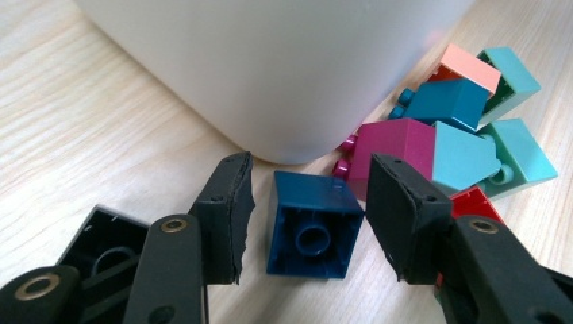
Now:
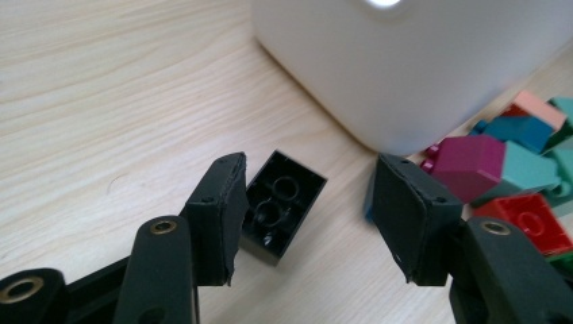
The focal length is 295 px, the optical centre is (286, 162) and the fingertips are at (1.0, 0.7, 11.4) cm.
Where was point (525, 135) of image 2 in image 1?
[456, 109]
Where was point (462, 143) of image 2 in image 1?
[382, 131]
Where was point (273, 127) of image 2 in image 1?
[124, 148]
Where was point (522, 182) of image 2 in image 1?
[457, 177]
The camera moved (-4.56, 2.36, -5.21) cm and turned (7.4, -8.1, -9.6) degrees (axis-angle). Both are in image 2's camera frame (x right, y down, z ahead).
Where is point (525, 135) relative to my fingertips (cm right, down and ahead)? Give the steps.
Same point in image 1: (456, 109)
Lens distortion: small
Corrected for the turn = (456, 109) rotated by (-7.4, 8.1, 9.6) degrees = (519, 179)
Shift in y = 179 − 135 = 44 px
Pixels from centre = 179 − 162 = 17 px
Depth = (focal length × move down − pixels from centre × move ahead) / shift = (295 × 2.36 − 17 × (-5.21)) / 44 = (696.2 − (-88.57)) / 44 = 784.77 / 44 = 17.8 cm
Right of the camera ≈ 14.6 cm
Down from the camera ≈ -1.6 cm
Offset = (right, down, depth) − fingertips = (14.6, -1.6, 17.8) − (1.0, 0.7, 11.4) = (13.6, -2.3, 6.4) cm
Between the fingers? no
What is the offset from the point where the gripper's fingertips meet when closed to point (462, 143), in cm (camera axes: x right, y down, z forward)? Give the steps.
Same point in image 1: (382, 131)
Lens distortion: small
Corrected for the turn = (382, 131) rotated by (-7.4, 8.1, 9.6) degrees = (431, 189)
Shift in y = 189 − 143 = 46 px
Pixels from centre = 189 − 162 = 27 px
Depth = (focal length × move down − pixels from centre × move ahead) / shift = (295 × 2.36 − 27 × (-5.21)) / 46 = (696.2 − (-140.67)) / 46 = 836.87 / 46 = 18.2 cm
Right of the camera = (x − centre x) × depth / focal length = (462 − 286) × 18.2 / 295 = 10.9 cm
Down from the camera = (y − centre y) × depth / focal length = (143 − 162) × 18.2 / 295 = -1.2 cm
Offset = (right, down, depth) − fingertips = (10.9, -1.2, 18.2) − (1.0, 0.7, 11.4) = (9.9, -1.9, 6.8) cm
Between the fingers? no
